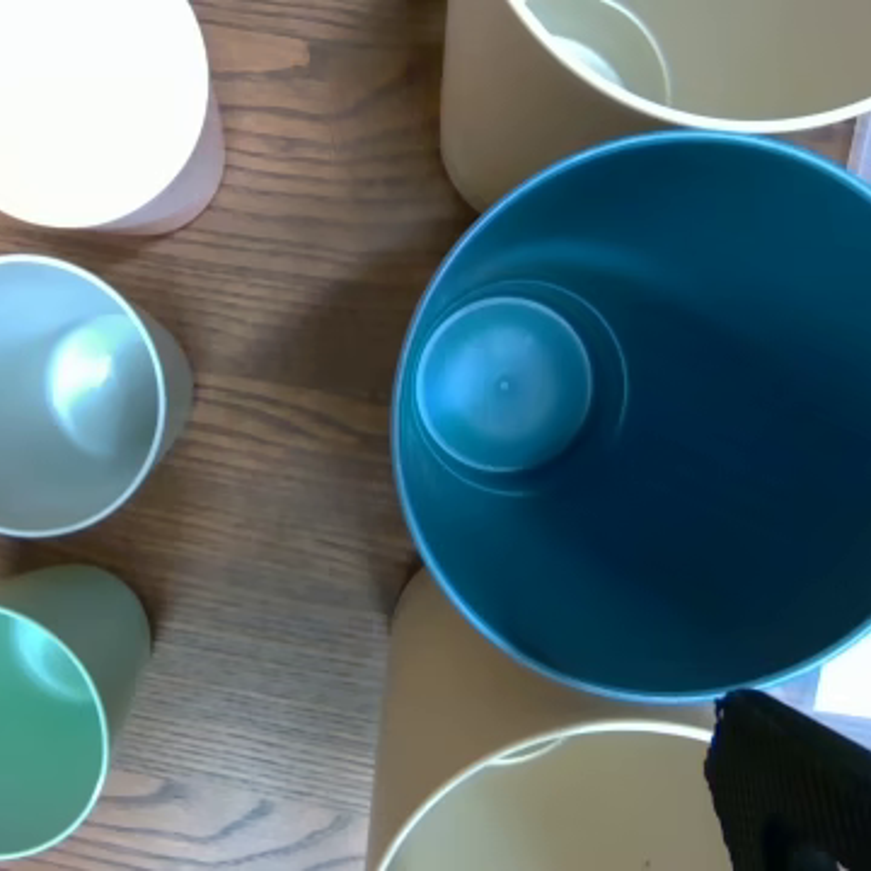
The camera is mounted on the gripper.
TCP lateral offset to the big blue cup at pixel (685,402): Right 0.098 m.
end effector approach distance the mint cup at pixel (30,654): 0.165 m.
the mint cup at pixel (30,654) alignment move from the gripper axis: Left 0.117 m; down 0.137 m.
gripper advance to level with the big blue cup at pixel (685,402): 0.127 m.
